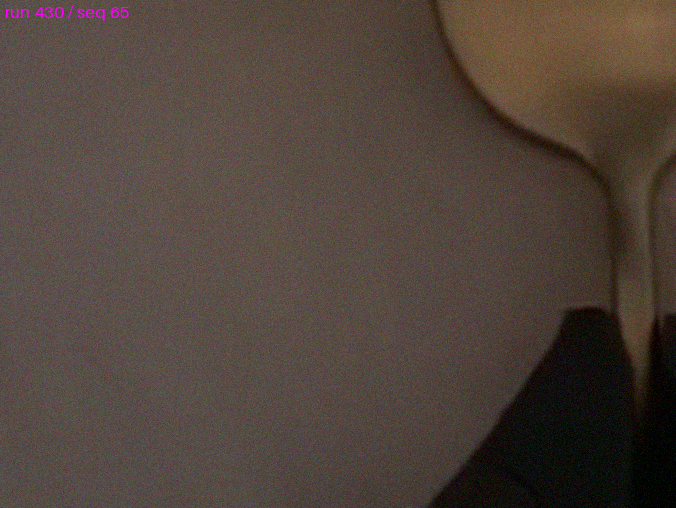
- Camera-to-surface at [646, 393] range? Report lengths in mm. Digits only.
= 92
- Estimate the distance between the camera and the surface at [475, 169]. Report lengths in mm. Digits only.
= 109
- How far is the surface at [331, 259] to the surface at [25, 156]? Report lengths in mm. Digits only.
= 33
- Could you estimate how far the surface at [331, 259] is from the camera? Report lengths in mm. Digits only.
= 110
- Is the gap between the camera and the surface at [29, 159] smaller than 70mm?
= No
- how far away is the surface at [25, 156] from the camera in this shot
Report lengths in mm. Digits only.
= 119
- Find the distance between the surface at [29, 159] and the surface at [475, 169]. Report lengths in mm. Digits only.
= 45
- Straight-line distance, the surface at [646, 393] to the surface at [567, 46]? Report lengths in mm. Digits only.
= 35
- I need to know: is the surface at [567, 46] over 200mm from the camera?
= No
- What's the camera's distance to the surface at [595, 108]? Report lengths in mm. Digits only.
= 104
